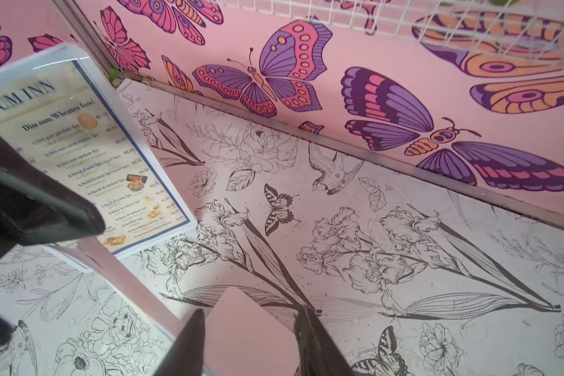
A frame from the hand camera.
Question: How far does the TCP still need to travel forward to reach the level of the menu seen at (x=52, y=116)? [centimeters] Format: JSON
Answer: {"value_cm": 20.8}

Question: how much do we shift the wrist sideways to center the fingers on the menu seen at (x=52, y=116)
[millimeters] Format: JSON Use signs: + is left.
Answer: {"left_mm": 228}

